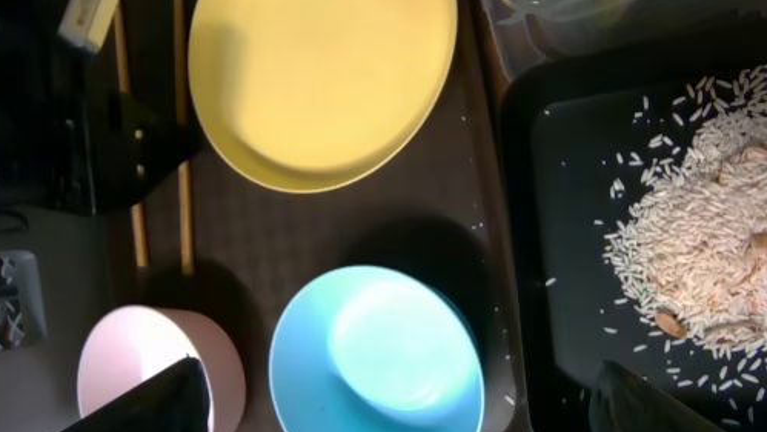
Seen from the wrist camera, the yellow plate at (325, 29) sits off the gripper axis vertically, at 0.05 m up.
The dark brown serving tray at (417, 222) lies ahead of the gripper tips, along the gripper axis, by 0.19 m.
The straight-line distance between the gripper tips and the light blue bowl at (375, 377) is 0.21 m.
Compared with the jaws, the dark brown serving tray is off to the right.
The yellow plate lies to the gripper's left.
